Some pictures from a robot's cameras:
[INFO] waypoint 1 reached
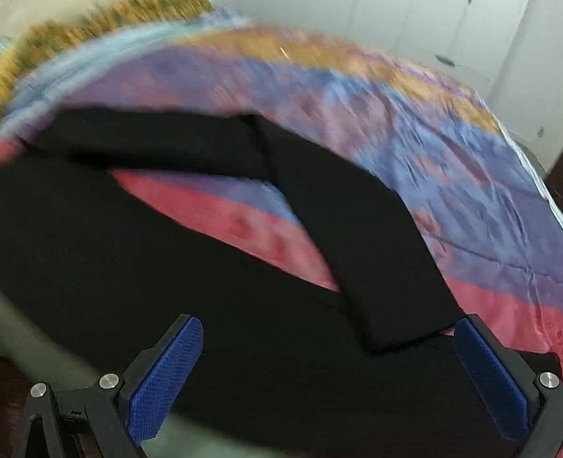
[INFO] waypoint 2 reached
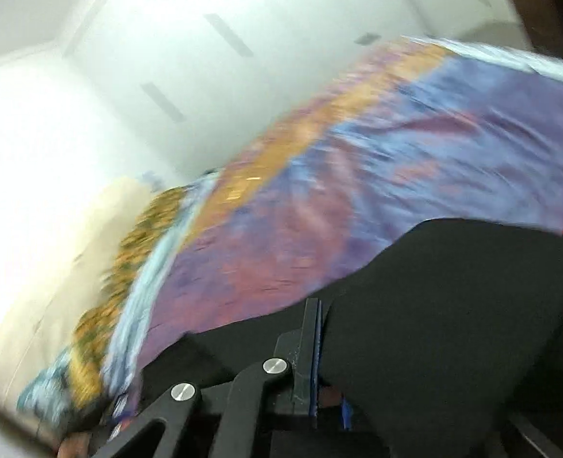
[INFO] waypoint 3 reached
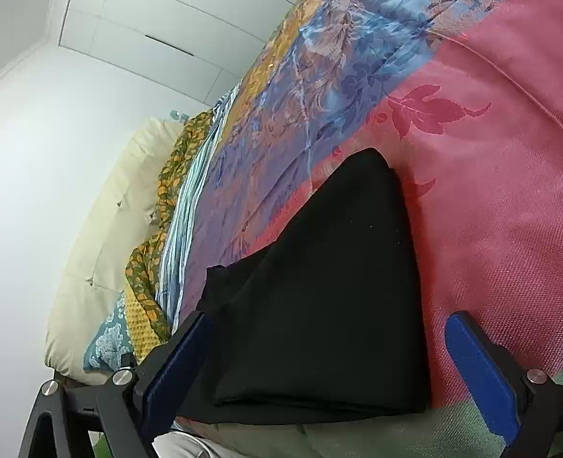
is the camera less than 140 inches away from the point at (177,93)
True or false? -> True.
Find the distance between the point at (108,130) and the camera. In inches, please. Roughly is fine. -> 63 inches.
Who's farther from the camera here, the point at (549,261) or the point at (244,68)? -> The point at (244,68).
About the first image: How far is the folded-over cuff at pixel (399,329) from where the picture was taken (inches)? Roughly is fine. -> 8 inches.
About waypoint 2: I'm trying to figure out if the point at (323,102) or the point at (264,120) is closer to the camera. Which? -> The point at (323,102).
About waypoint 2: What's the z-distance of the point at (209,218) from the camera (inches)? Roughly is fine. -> 43 inches.
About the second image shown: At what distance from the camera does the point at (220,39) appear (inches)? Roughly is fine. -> 66 inches.
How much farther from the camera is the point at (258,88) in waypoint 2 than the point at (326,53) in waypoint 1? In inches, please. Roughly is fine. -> 39 inches.
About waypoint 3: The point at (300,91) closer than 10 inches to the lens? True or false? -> False.
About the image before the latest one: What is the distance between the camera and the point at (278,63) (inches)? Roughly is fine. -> 69 inches.
